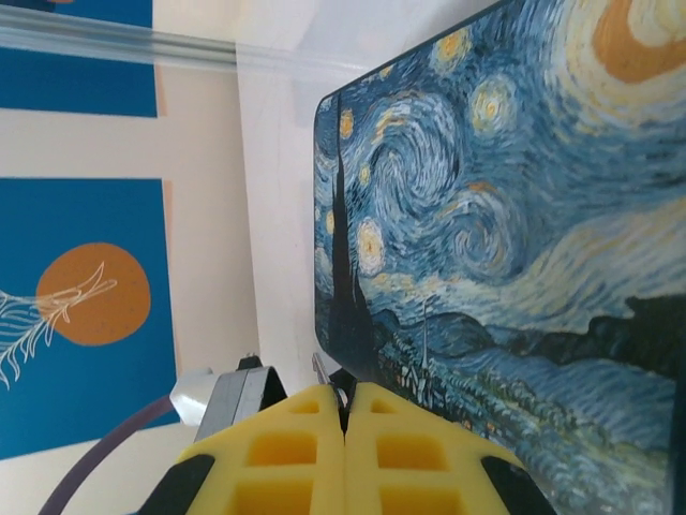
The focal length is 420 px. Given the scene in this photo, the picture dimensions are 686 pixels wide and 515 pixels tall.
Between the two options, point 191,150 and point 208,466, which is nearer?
point 208,466

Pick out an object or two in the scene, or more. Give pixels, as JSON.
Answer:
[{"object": "key", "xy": [322, 378]}]

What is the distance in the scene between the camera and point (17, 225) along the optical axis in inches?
24.87

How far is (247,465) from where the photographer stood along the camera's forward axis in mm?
63

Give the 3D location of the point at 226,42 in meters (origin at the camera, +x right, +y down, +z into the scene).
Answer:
(-0.204, -0.385, 0.753)

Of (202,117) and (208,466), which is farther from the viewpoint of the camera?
(202,117)

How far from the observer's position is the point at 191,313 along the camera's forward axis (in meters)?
0.719

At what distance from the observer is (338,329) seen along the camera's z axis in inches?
8.11

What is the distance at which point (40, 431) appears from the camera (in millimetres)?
618

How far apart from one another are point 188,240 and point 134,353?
204mm

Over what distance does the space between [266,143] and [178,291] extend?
31.0 centimetres

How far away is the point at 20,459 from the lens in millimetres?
606

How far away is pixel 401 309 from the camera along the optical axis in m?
0.153

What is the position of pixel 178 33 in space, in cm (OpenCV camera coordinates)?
(-27.8, -38.3, 71.9)

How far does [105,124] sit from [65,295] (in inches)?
11.26

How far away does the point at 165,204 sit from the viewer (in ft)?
2.364

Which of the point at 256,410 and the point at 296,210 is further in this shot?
the point at 296,210

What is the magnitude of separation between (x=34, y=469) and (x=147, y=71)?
25.87 inches
